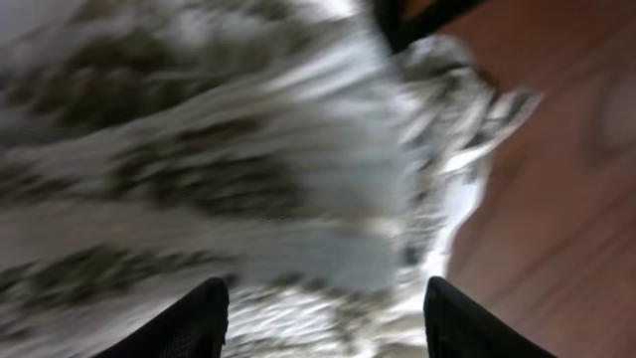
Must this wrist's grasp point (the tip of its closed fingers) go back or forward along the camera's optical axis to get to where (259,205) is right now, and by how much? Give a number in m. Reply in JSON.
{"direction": "forward", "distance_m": 0.068}

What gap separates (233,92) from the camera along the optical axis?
0.16 m

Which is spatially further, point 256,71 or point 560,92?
point 560,92

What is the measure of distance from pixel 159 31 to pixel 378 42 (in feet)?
0.35

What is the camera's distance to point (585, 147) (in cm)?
19.8

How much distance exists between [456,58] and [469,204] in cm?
8.3

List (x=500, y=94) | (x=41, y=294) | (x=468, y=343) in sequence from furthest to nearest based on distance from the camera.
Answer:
(x=500, y=94), (x=41, y=294), (x=468, y=343)

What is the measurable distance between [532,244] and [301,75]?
0.552ft

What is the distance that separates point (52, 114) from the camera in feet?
0.47

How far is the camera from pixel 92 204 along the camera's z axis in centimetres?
14.9

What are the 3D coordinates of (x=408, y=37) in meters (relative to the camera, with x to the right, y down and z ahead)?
(0.048, -0.077, 0.173)

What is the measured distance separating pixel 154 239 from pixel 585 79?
0.861 ft

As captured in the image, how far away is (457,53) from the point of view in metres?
0.18

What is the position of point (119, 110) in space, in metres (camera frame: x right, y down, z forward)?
(-0.093, -0.032, 0.149)

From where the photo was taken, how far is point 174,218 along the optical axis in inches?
6.16

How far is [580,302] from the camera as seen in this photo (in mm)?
202

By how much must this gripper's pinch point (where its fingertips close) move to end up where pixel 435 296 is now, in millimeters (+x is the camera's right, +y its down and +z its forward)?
(31, -4, -13)

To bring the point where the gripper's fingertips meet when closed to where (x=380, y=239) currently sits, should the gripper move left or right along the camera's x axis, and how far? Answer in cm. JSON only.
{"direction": "right", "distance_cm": 3.4}

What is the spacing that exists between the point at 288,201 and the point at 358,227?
0.131ft

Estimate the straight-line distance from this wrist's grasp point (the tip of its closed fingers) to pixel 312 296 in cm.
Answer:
8.0

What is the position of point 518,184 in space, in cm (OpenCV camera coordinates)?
(11.8, 0.3, 19.0)

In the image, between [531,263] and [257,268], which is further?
[531,263]

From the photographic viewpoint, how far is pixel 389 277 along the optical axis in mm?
177

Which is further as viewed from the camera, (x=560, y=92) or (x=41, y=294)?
(x=560, y=92)

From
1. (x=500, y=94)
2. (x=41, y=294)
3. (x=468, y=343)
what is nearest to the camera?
(x=468, y=343)

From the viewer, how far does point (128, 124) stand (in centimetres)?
15.1

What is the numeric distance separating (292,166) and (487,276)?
0.13 metres
